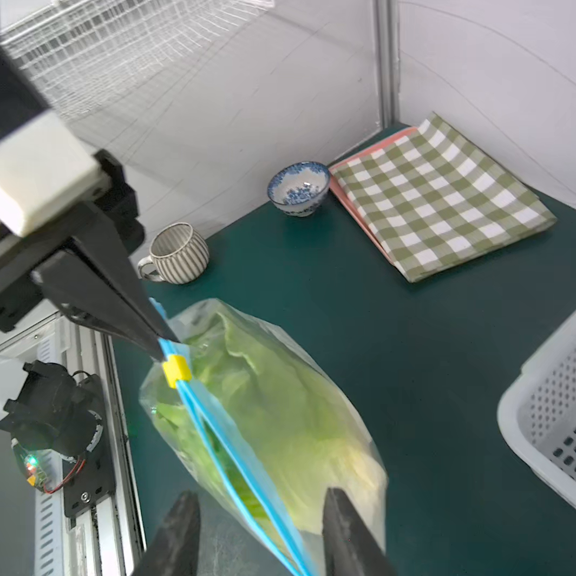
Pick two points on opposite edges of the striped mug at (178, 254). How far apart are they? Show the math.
True size ≈ 12.0 cm
Edge pixels: (157, 281), (198, 232)
Size in pixels = √((198 − 157)² + (281 − 232)²) = 64 px
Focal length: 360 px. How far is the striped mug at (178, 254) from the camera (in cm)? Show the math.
Distance from the camera = focal length × true size / size in pixels = 360 × 12.0 / 64 = 67.5 cm
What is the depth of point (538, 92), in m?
0.52
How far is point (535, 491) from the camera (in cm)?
36.3
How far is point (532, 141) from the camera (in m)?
0.56
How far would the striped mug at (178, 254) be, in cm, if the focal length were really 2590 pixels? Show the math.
Distance from the camera = focal length × true size / size in pixels = 2590 × 12.0 / 64 = 485.6 cm
